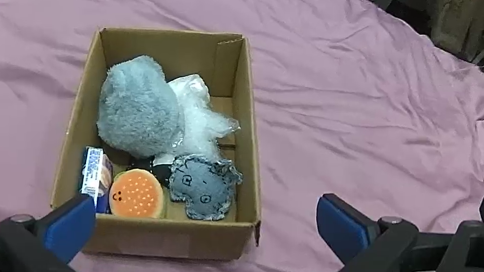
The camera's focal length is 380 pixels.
**Tell me the distance between the fluffy blue plush at pixel x=139, y=121 and the cardboard box at pixel x=220, y=57.
A: 20.3 cm
B: 11.3 cm**
B: 11.3 cm

**How wide is the fluffy blue plush at pixel x=139, y=121 from the gripper's point of view?
A: 13.3 cm
B: 7.8 cm**
B: 7.8 cm

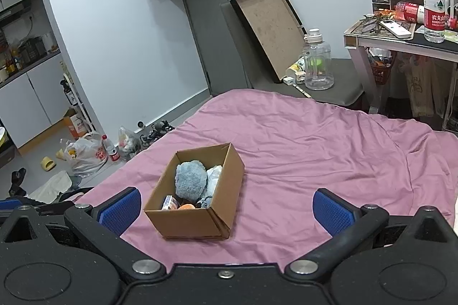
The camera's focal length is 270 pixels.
**Tell me the distance between the fluffy blue plush at pixel x=191, y=177 and the cardboard box at pixel x=213, y=222.
A: 30.8 cm
B: 14.3 cm
C: 21.0 cm**
B: 14.3 cm

**How wide is the cardboard box at pixel x=213, y=222 from the gripper's point of view?
A: 18.2 cm
B: 4.0 cm
C: 8.5 cm**
A: 18.2 cm

